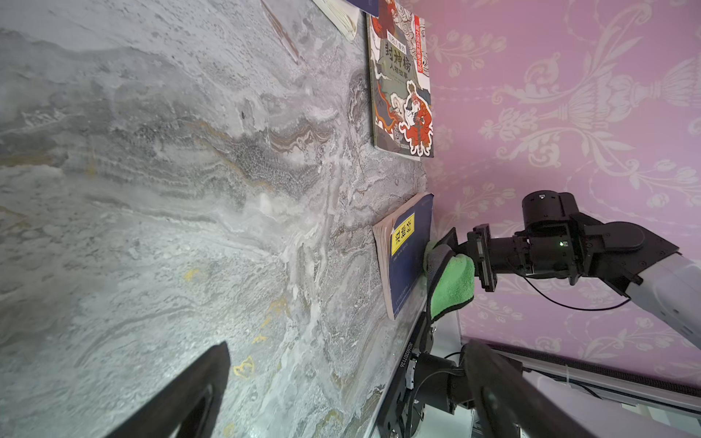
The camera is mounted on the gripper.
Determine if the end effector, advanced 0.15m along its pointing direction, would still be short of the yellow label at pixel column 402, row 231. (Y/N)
Y
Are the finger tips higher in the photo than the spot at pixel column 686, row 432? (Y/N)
Y
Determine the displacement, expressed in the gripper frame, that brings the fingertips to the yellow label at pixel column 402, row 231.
right 8.9cm, down 11.3cm and forward 28.1cm
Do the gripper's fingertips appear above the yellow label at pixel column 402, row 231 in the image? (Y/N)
N
